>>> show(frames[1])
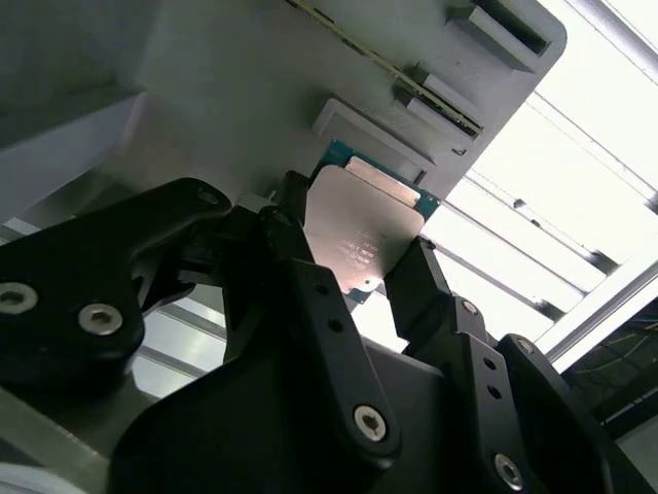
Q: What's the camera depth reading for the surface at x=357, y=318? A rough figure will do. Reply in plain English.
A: Looks like 241 mm.
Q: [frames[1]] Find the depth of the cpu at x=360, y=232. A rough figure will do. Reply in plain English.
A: Close to 143 mm.
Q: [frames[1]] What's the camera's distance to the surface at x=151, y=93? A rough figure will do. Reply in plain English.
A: Somewhere near 175 mm.
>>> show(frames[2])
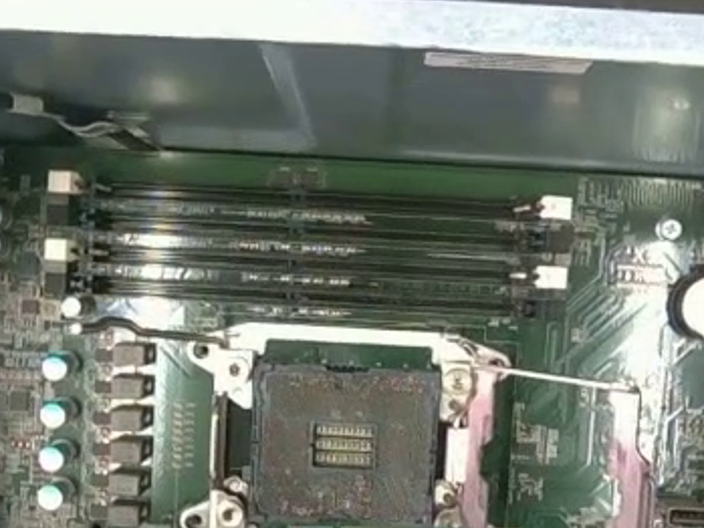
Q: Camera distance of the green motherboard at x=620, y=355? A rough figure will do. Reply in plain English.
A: Around 255 mm.
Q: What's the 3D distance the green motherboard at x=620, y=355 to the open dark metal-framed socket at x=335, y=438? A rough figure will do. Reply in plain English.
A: Looks like 95 mm.
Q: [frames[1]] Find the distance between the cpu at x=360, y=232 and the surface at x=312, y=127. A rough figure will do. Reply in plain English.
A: I get 56 mm.
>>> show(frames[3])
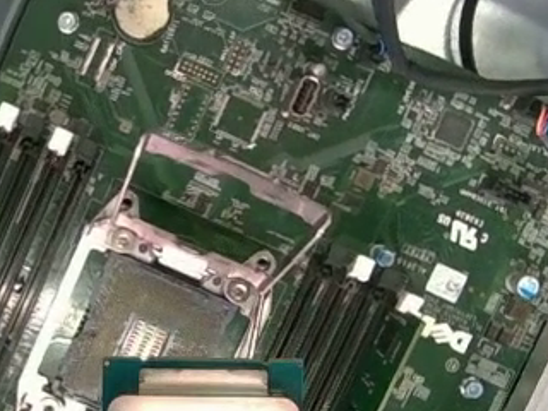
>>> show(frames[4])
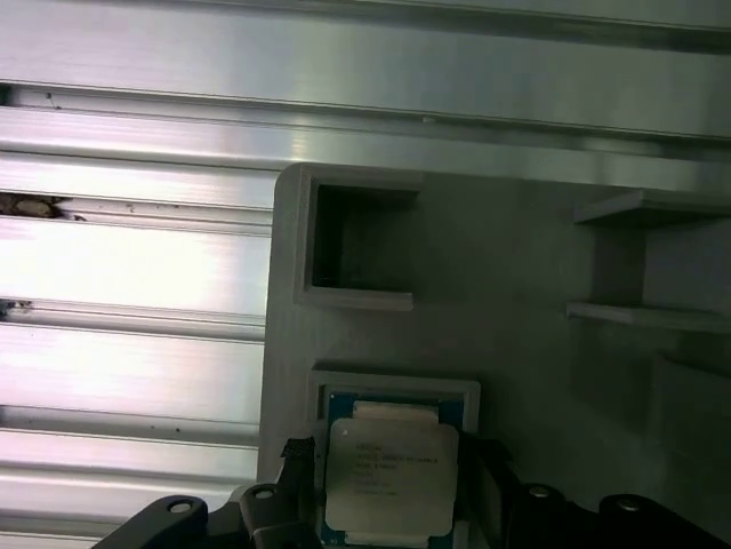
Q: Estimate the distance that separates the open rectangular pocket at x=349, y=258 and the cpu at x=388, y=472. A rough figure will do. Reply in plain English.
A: Somewhere around 72 mm.
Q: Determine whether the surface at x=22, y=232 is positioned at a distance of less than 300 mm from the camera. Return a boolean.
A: True
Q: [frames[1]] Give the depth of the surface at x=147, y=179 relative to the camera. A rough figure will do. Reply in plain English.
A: The surface at x=147, y=179 sits about 193 mm away.
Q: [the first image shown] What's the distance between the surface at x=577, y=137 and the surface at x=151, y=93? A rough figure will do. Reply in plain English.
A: Estimated: 198 mm.
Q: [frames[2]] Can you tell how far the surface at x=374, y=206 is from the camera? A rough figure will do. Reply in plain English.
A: It's roughly 255 mm from the lens.
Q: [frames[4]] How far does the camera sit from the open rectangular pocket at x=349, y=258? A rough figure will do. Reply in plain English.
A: 161 mm.
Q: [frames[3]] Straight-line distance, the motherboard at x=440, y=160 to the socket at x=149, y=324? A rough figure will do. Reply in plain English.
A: ~127 mm
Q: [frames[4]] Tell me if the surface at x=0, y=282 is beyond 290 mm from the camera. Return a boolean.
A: False
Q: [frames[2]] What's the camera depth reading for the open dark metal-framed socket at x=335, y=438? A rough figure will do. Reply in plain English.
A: 252 mm, roughly.
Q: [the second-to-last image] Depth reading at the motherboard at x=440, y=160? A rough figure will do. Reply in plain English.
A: Around 269 mm.
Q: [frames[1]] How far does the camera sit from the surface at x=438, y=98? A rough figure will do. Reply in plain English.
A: Approximately 156 mm.
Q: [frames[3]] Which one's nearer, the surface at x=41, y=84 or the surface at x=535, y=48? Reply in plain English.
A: The surface at x=41, y=84 is closer to the camera.
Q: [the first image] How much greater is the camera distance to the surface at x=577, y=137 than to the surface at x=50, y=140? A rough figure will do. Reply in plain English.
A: Roughly 74 mm.
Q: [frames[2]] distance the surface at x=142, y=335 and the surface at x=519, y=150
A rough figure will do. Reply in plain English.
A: Close to 132 mm.
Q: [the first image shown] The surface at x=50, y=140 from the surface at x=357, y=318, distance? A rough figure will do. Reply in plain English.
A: Looks like 174 mm.
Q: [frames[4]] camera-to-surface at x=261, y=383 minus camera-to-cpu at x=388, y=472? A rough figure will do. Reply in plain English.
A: 23 mm behind.
